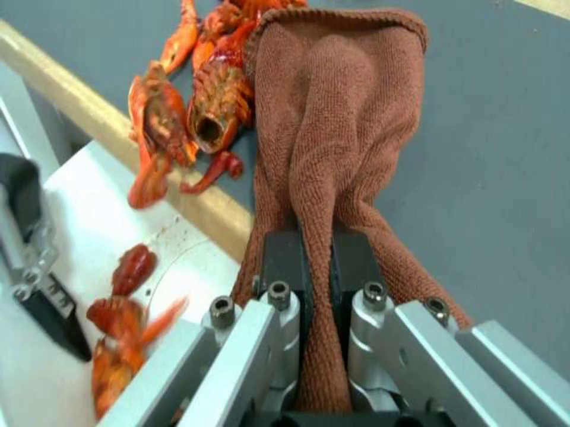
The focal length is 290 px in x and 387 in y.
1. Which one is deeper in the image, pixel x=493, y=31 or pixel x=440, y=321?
Ranking pixel x=440, y=321 and pixel x=493, y=31 by depth, the farther comes out as pixel x=493, y=31.
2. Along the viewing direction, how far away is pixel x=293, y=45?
Relative to the camera, pixel x=293, y=45 sits at a depth of 17.1cm.
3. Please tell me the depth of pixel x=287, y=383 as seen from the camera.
Looking through the camera, pixel x=287, y=383 is about 9.0cm away.
